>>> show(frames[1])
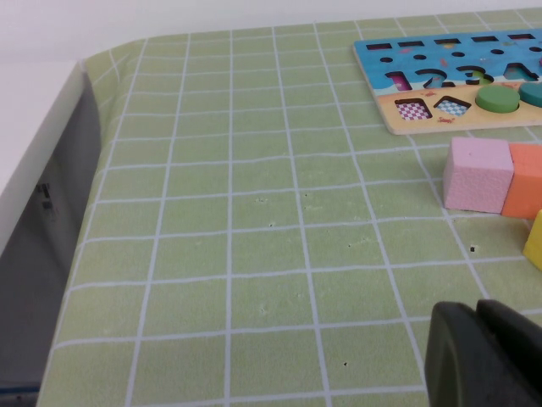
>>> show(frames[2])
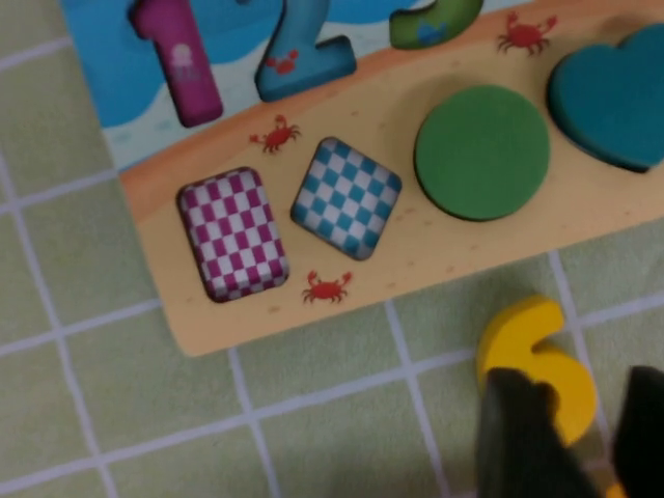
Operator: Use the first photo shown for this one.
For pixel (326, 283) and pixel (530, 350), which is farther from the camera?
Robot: pixel (326, 283)
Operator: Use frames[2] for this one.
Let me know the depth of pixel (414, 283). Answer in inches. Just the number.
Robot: 8.0
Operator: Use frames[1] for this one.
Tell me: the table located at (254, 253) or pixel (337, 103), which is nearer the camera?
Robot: table located at (254, 253)
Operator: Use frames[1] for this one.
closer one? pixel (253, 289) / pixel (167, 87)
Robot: pixel (253, 289)
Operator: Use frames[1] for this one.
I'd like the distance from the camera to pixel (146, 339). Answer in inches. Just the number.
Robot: 10.9
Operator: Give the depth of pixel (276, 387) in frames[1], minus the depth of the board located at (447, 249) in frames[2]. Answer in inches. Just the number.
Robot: 2.0
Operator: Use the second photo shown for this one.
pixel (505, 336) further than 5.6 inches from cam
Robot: Yes
